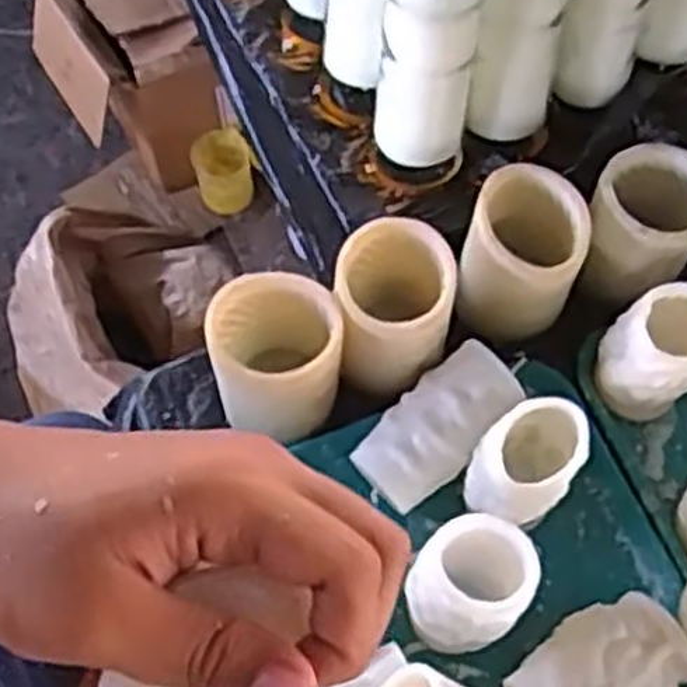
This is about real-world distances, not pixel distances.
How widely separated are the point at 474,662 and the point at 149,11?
0.87m

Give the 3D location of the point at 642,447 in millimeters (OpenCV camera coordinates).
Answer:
(218, 76, 744)

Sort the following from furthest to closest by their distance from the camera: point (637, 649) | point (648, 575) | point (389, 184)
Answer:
point (389, 184)
point (648, 575)
point (637, 649)

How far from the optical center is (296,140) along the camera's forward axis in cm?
81.0

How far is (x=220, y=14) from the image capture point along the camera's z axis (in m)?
0.87

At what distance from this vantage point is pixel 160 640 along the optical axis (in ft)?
0.91

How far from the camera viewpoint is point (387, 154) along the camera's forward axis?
0.77 m

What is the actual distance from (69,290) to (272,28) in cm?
43.3

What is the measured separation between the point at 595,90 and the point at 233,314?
33.3 centimetres

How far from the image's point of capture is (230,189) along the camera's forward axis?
125.1 cm

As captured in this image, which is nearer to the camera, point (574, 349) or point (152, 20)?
point (574, 349)

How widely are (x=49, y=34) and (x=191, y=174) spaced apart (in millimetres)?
227

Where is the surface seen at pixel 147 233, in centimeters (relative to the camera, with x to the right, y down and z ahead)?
(-24.2, -13.8, 129.4)

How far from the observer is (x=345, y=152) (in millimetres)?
794

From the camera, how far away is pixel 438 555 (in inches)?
23.51

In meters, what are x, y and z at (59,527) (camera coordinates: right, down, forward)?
(-0.076, 0.049, 0.282)

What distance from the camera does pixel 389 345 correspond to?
0.67m

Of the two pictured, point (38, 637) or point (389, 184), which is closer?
point (38, 637)

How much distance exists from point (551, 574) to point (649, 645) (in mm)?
94

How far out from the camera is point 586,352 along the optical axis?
75.2 centimetres

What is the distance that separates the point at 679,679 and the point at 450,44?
42.6 cm

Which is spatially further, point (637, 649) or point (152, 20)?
point (152, 20)

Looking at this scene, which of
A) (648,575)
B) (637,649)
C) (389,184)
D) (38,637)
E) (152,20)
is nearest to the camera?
(38,637)
